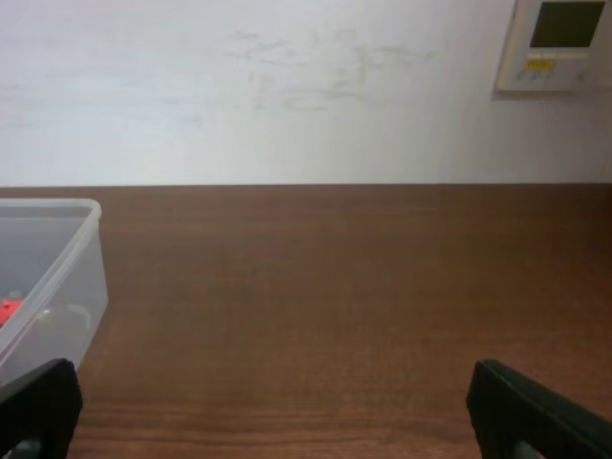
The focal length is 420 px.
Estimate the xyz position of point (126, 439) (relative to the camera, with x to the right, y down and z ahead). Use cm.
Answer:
(-11.7, 13.7, 26.0)

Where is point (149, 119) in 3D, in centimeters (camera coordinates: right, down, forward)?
(-22.0, -15.6, 56.5)

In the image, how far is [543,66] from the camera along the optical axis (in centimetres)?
58.7

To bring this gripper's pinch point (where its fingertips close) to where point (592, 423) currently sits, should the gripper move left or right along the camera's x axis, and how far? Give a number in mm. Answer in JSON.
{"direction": "right", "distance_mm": 53}

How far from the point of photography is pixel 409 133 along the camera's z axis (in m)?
0.615

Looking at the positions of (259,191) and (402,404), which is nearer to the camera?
(402,404)

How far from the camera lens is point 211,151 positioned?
0.597 metres

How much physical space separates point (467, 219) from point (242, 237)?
0.960ft

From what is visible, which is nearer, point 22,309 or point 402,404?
point 22,309

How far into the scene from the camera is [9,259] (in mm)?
348

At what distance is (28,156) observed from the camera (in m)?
0.568

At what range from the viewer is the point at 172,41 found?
1.716 feet

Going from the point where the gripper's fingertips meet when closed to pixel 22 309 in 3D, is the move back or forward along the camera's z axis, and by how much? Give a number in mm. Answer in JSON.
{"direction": "forward", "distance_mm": 123}

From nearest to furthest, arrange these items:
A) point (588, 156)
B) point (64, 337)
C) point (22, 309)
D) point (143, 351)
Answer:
1. point (22, 309)
2. point (64, 337)
3. point (143, 351)
4. point (588, 156)

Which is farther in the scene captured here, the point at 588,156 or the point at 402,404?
the point at 588,156

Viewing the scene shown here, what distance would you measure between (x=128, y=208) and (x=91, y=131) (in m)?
0.129

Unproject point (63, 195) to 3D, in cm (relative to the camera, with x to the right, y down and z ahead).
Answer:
(-35.1, -4.9, 56.8)

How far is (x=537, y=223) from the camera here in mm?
555

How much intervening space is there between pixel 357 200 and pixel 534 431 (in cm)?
52.4

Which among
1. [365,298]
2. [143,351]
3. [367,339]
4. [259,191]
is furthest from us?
[259,191]

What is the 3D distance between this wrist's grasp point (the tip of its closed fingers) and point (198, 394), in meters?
0.228

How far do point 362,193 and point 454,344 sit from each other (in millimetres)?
304

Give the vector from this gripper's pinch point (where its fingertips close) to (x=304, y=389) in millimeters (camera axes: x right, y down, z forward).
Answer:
(7, 83, 210)

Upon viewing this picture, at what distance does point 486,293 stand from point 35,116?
609 mm

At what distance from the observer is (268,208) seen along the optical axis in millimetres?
562

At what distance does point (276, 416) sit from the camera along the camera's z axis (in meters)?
0.284

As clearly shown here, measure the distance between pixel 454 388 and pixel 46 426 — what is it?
29.9 centimetres
